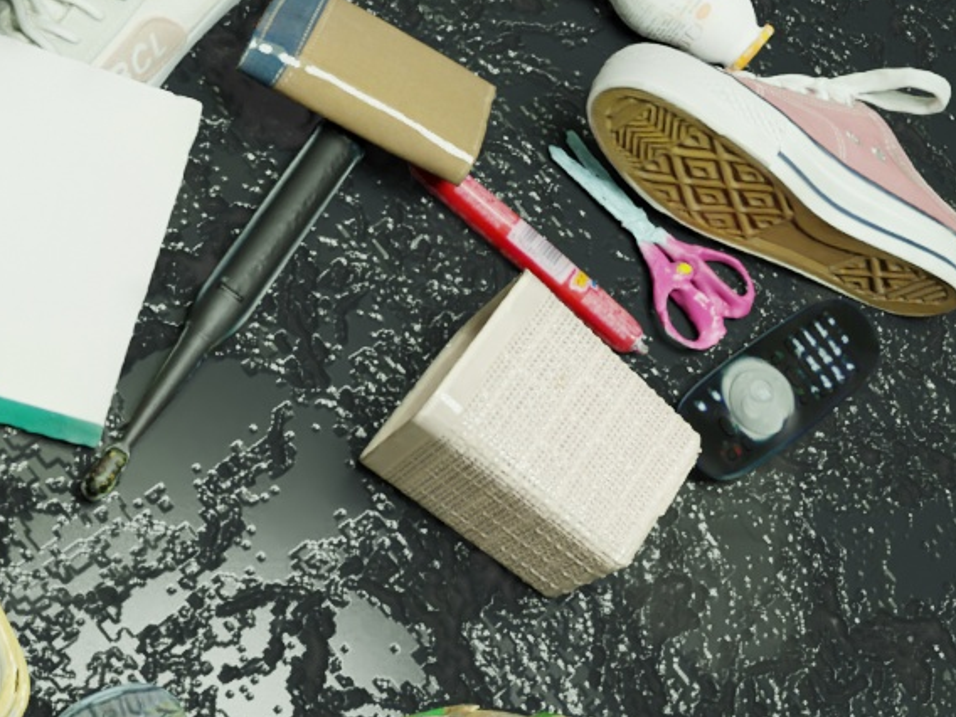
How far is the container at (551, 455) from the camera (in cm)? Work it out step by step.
Edges: (430, 363), (650, 533)
Physical size parallel to the image plane ≈ 12.2 cm
Size in the image = √((650 − 430)² + (533 − 363)²) = 278 px
Focal length ≈ 1540 px
Distance = focal length × physical size ÷ size in the image = 1540 × 12.2 ÷ 278 = 67.6 cm
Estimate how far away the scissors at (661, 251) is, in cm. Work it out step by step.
Edges: (548, 148), (725, 334)
Physical size parallel to the image plane ≈ 13.0 cm
Size in the image = √((725 − 548)² + (334 − 148)²) = 257 px
Distance = focal length × physical size ÷ size in the image = 1540 × 13.0 ÷ 257 = 77.9 cm
